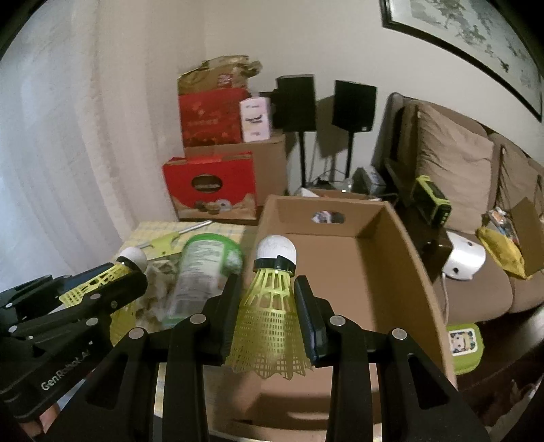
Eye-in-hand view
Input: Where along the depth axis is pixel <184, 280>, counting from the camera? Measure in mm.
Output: About 233 millimetres
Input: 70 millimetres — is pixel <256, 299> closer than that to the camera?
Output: Nope
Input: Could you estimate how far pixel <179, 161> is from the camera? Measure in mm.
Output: About 680 millimetres
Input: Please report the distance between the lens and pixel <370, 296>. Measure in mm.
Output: About 300 millimetres
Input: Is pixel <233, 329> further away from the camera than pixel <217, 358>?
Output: Yep
